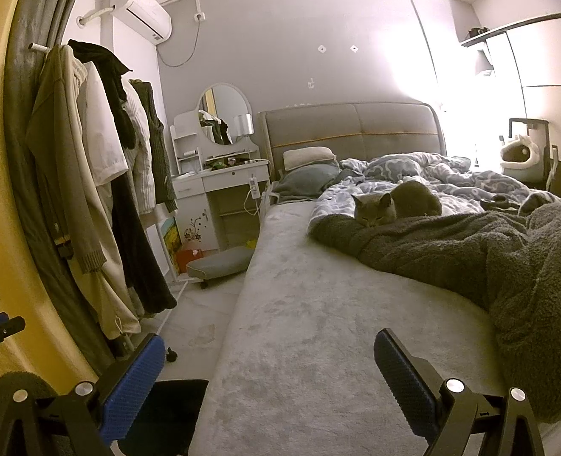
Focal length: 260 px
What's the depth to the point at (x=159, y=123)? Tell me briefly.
It's 1.15 metres away.
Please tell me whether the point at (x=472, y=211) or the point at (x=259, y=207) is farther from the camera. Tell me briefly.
I think the point at (x=259, y=207).
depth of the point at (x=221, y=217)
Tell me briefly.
I'd estimate 2.05 metres.
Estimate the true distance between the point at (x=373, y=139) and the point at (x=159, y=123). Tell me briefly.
It's about 1.50 metres.
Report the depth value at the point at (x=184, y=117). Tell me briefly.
It's 1.94 metres away.
